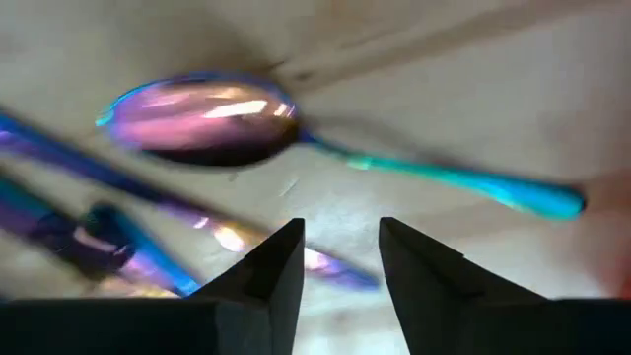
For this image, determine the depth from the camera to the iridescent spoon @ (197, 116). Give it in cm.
12.0
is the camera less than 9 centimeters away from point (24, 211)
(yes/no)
No.
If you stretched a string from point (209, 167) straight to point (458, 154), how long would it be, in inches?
4.1
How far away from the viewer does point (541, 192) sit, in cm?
14.3
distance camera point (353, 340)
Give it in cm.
28.5
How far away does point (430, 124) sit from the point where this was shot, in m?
0.121
